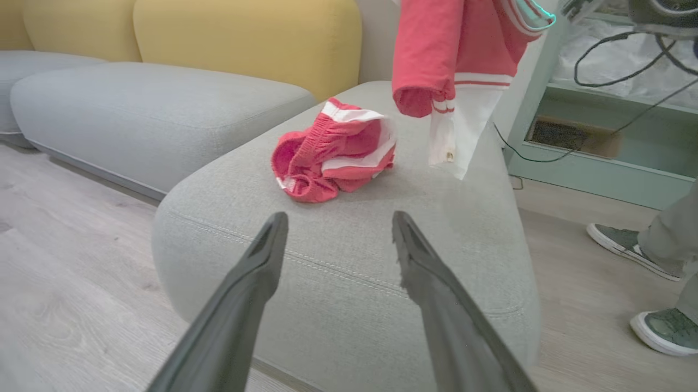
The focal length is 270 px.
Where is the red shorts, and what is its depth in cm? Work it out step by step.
Location: (332, 155)
Edges: (285, 192), (382, 115)
Apparent size = √((382 − 285)² + (192 − 115)²) = 124 px
Physical size ≈ 16.2 cm
Depth = focal length × physical size / apparent size = 270 × 16.2 / 124 = 35.3 cm
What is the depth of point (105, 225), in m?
0.817
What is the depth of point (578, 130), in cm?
117.6
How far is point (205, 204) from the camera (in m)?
0.387
